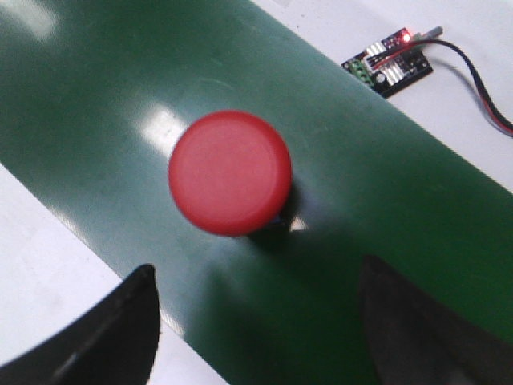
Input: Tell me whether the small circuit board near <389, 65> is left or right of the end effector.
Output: To grasp the small circuit board near <389, 65>, the jaws have to slide right.
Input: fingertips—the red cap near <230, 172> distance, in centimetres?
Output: From the fingertips, the distance to the red cap near <230, 172> comes to 3.7 cm.
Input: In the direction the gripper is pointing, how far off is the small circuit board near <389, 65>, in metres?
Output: The remaining forward travel before the fingers are even with the small circuit board near <389, 65> is 0.166 m.
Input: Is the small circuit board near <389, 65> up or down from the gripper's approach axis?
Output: To aim directly at the small circuit board near <389, 65>, the end effector must shift, in its own frame, up.
